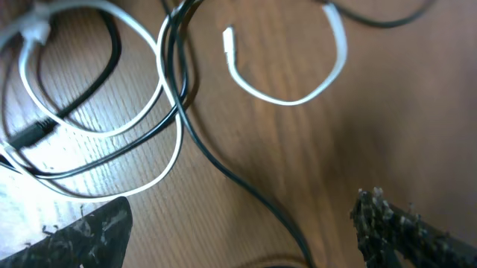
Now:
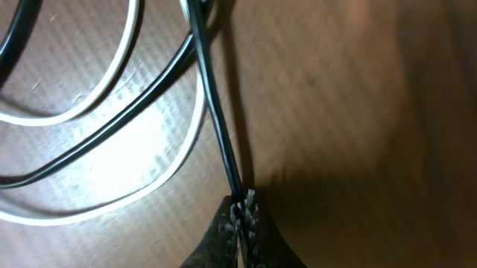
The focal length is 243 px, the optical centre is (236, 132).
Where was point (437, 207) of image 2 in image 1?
[289, 198]
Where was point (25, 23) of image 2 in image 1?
[98, 83]
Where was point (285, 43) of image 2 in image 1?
[228, 115]
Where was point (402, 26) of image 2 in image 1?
[276, 115]
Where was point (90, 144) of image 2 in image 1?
[119, 150]
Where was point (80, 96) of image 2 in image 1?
[120, 124]
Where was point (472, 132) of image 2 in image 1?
[303, 164]
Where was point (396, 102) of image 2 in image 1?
[273, 147]
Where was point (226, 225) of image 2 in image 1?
on the gripper
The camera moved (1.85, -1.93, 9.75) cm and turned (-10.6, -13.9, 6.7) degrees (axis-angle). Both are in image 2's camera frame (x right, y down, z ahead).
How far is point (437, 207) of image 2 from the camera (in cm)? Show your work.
Match in image 1: (289, 198)
Lens distortion: small
Without the rotation = (289, 198) rotated by (10.6, 13.9, -6.7) degrees = (358, 145)
Parallax in x = 358 - 437 = -79 px
Pixels from centre = 358 - 236 = 122 px
Depth = (focal length × move right - pixels from centre × move ahead) / parallax = (243 × 1.85 - 122 × 9.75) / (-79) = (449.55 - 1189.5) / (-79) = -739.95 / (-79) = 9.4 cm
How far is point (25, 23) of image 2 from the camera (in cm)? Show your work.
Match in image 1: (98, 83)
Lens distortion: small
Without the rotation = (98, 83) rotated by (10.6, 13.9, -6.7) degrees = (156, 54)
Parallax in x = 156 - 25 = 131 px
Pixels from centre = 156 - 236 = -80 px
Depth = (focal length × move right - pixels from centre × move ahead) / parallax = (243 × 1.85 - (-80) × 9.75) / 131 = (449.55 - (-780)) / 131 = 1229.55 / 131 = 9.4 cm
